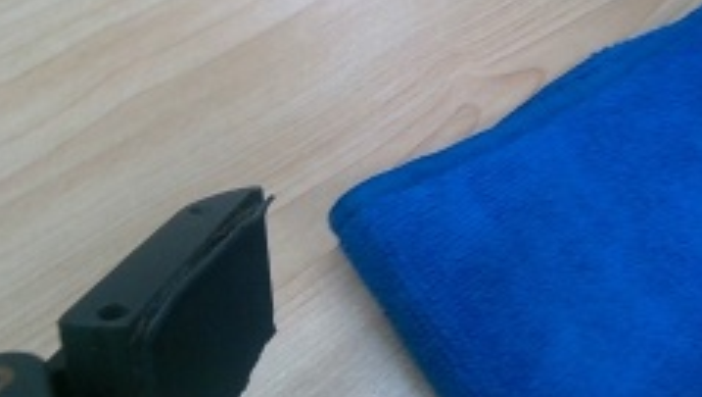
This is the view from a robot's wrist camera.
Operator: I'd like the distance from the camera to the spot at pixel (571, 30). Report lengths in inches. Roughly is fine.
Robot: about 8in
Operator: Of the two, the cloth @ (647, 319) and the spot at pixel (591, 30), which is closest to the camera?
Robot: the cloth @ (647, 319)
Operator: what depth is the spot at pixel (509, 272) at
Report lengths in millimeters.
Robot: about 148mm
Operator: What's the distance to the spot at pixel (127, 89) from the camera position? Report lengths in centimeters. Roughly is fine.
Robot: about 19cm
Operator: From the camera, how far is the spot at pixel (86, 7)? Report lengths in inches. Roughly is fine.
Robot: about 8in
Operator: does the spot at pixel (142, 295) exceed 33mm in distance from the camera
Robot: yes
